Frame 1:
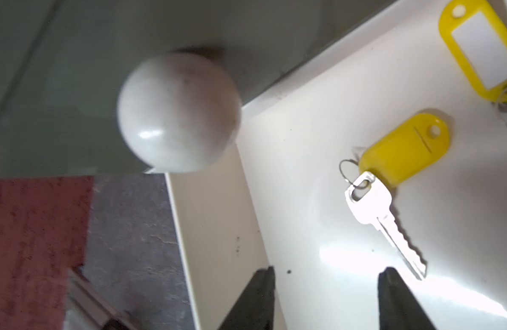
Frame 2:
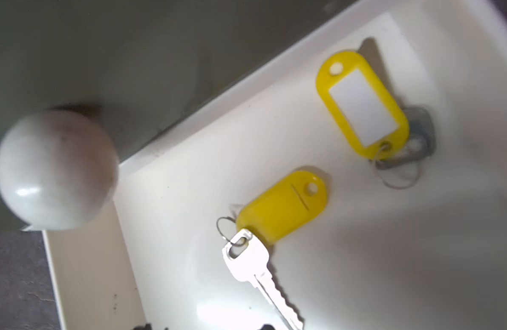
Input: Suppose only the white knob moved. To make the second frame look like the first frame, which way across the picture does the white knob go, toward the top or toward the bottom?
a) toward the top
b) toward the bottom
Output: a
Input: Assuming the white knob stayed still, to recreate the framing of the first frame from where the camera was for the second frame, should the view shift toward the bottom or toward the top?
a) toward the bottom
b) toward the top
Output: a
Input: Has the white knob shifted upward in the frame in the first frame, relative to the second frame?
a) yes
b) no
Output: a
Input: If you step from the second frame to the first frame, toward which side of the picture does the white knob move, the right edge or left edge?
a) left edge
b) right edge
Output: b
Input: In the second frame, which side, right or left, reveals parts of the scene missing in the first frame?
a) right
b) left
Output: a
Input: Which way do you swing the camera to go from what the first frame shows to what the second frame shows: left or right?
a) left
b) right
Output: b
